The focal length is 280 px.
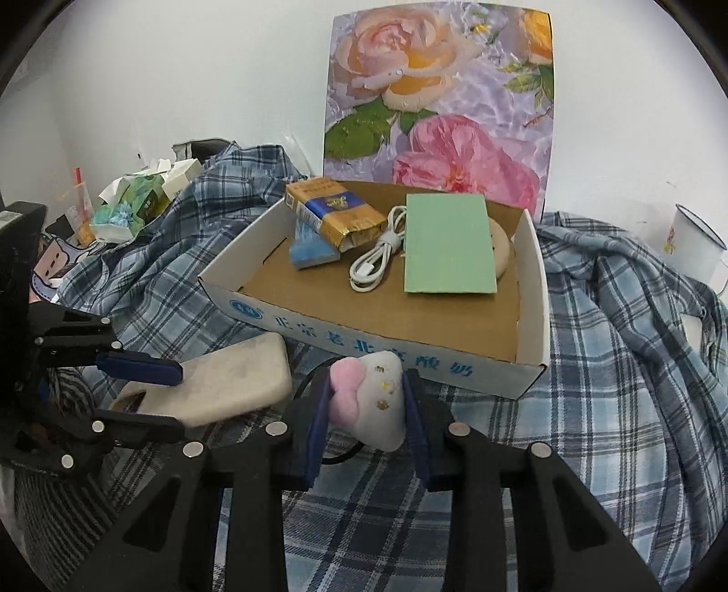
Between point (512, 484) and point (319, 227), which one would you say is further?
point (319, 227)

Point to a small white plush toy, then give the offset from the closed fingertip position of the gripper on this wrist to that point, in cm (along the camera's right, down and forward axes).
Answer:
(379, 400), offset (0.5, 0.1, -2.6)

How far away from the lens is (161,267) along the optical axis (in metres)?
0.276

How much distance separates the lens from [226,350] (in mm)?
169

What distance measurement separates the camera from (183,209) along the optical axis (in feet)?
1.026

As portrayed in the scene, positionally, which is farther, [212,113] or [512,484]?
[212,113]

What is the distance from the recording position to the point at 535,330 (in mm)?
143

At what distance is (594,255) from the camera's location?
19.3 centimetres

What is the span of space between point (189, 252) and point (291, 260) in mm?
144

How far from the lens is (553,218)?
267mm

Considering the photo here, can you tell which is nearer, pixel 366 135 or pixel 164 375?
pixel 164 375

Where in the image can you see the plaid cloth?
(614,364)

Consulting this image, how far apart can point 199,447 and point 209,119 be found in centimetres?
69.9

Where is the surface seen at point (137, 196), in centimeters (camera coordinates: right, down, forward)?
(-38.1, -18.2, 32.9)

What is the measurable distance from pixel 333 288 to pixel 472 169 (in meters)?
0.210

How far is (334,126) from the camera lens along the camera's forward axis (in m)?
0.329

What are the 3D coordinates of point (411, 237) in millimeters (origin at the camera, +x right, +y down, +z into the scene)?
(38, -52, 214)

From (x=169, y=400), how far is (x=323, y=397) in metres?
0.118

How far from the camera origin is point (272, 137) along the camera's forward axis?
1.509ft

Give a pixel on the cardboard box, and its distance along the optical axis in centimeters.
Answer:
(349,313), 20.7 centimeters
